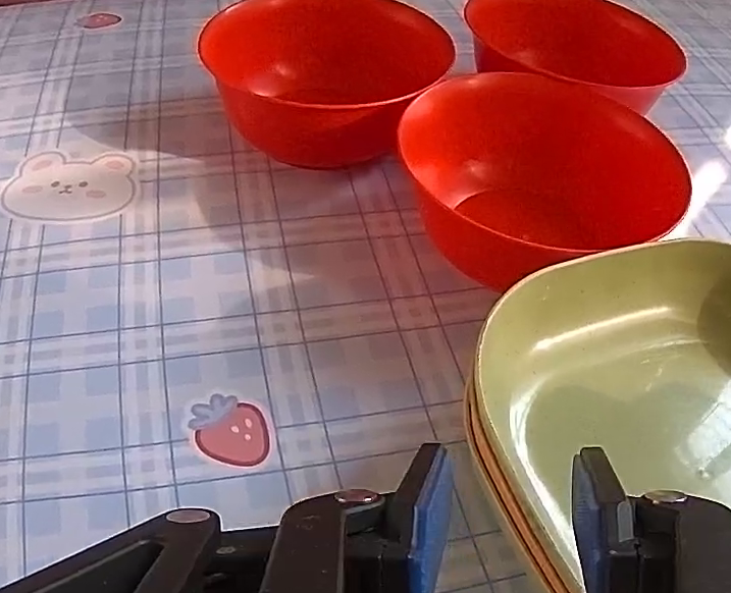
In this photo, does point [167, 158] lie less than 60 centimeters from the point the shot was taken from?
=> Yes.
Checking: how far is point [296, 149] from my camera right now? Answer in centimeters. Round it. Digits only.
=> 32
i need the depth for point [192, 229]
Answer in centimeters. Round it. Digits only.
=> 31
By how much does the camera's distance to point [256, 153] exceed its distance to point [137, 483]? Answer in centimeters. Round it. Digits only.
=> 12
